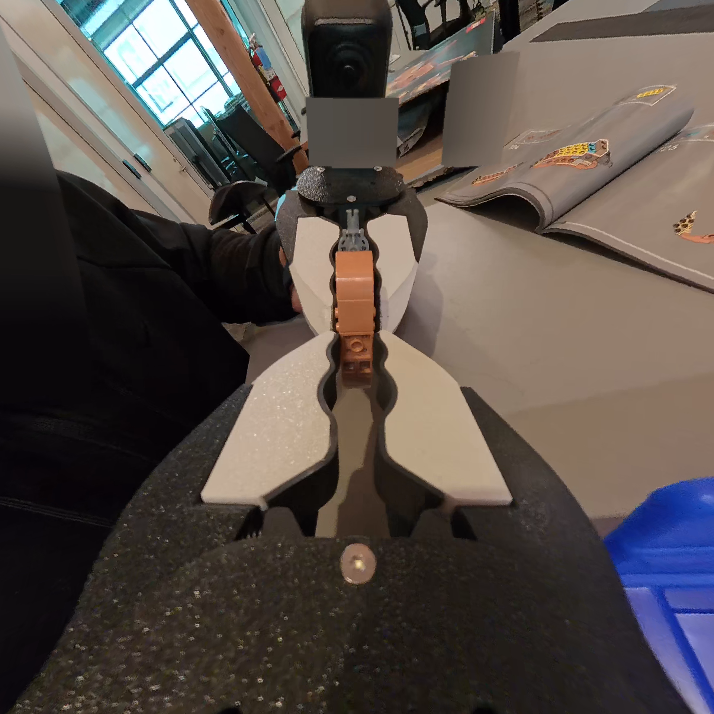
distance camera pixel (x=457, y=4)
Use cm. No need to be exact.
It's about 353 cm away.
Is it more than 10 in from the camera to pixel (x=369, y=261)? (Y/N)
N
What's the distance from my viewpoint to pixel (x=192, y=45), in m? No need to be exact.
The camera is 3.73 m from pixel (x=192, y=45).
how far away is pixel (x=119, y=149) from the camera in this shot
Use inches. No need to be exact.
It's about 103 in away.
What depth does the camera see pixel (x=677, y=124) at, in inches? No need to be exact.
Around 9 in.
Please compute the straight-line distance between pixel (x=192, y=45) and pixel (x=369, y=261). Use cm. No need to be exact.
Approximately 565 cm.
